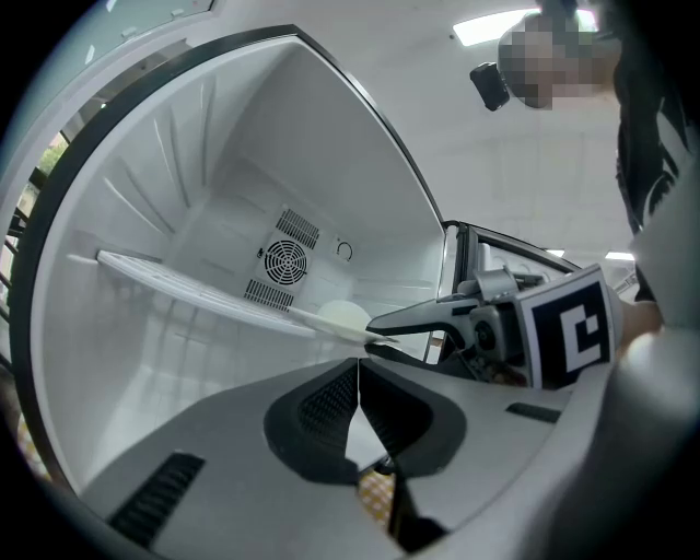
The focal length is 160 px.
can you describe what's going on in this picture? a gripper with dark fingers is in front of an open, mostly empty white fridge-like compartment, seen through a fisheye lens. a second gripper with a black and white marker on it reaches in from the right, by a thin white piece. a person with a blurred face is in the upper right corner.
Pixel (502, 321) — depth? roughly 6.6 cm
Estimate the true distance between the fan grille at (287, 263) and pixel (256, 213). roughly 10.1 cm
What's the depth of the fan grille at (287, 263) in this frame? roughly 28.8 cm
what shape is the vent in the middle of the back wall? it's round, with slotted rectangular vents above and below it.
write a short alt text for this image fisheye view of two grippers working at an open, nearly empty white fridge compartment.
